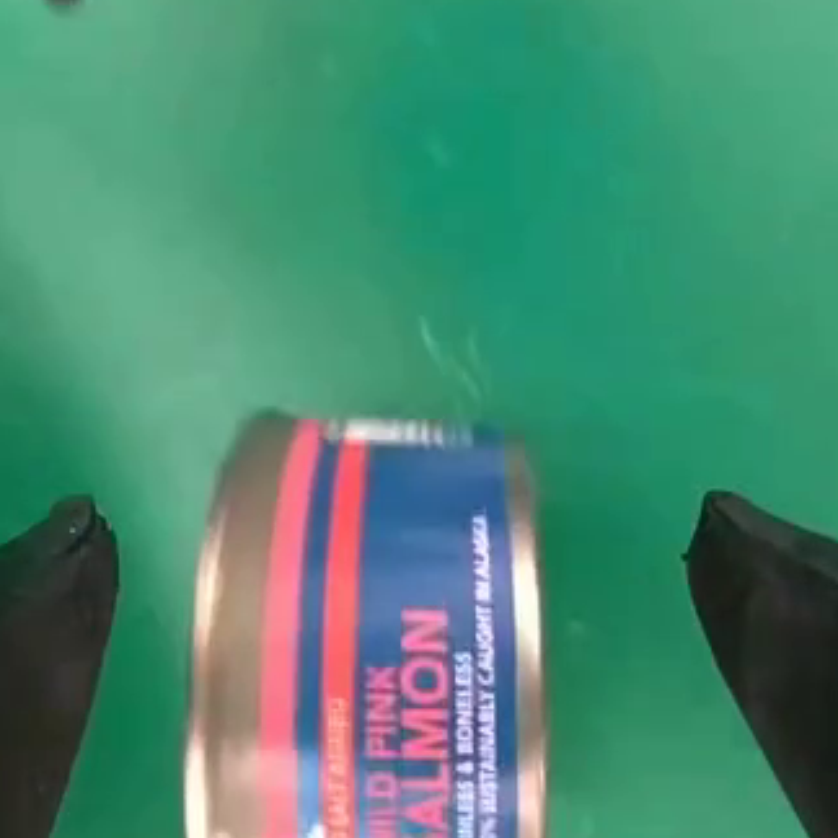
Describe the move, relative to the hand, that would put the fingertips at the blue-labelled salmon can located at 365,738. Answer in inches. Tell me briefly.

Head 0.2 in left, 0.6 in down and 0.7 in back.

